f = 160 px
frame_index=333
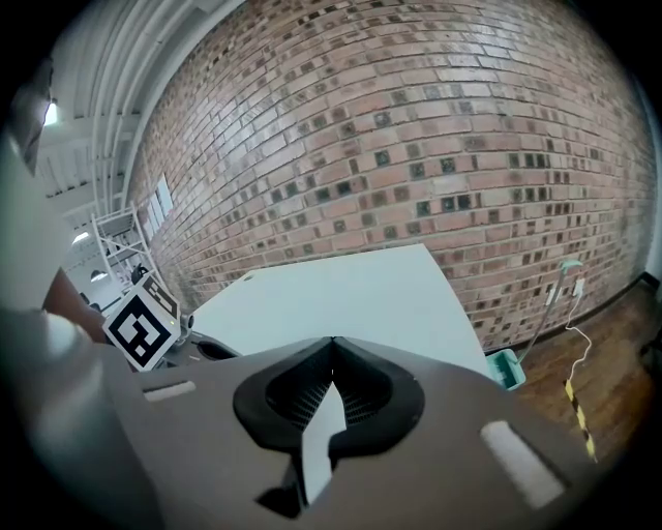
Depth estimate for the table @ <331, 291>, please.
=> 37.0 cm
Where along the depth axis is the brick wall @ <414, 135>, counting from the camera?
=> 35.5 cm
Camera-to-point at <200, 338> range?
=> 16.9 cm
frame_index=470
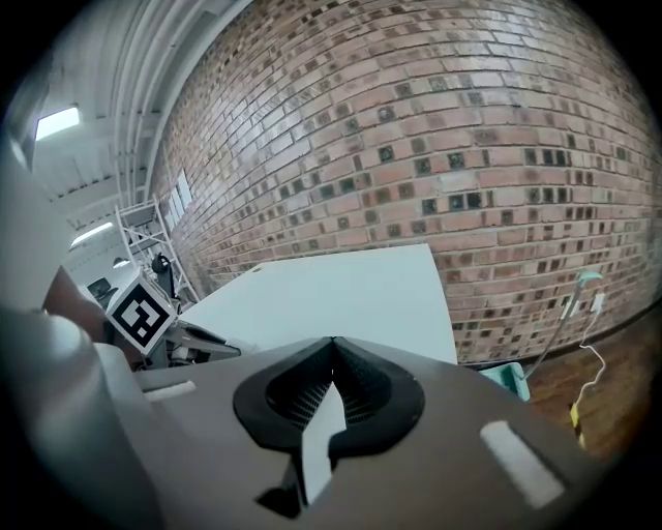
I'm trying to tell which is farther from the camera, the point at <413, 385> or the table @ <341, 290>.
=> the table @ <341, 290>
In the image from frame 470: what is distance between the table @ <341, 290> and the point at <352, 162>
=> 39.2 cm
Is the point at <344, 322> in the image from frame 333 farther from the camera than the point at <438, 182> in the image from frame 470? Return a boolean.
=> false
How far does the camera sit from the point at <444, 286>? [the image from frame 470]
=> 48.0 cm
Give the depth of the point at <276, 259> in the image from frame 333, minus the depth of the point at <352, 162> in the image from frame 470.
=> 25.3 cm
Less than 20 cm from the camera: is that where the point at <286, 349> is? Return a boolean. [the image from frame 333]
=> true
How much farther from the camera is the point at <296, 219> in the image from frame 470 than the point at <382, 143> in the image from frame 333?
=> 22.9 cm
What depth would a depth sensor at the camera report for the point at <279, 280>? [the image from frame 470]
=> 51.3 cm
